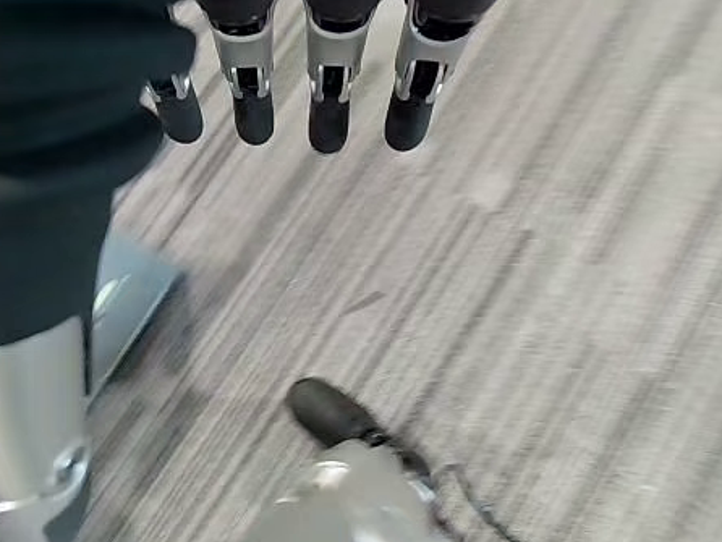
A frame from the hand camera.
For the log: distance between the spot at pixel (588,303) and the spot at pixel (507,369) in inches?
about 4.8 inches

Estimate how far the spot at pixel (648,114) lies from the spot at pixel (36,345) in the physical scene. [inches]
about 30.4 inches

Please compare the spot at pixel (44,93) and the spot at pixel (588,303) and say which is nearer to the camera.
the spot at pixel (44,93)

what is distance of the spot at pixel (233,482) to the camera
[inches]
about 23.0 inches

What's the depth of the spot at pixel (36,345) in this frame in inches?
about 2.2 inches

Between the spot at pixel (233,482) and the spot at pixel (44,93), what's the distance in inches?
about 24.1 inches

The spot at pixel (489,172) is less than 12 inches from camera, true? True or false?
false

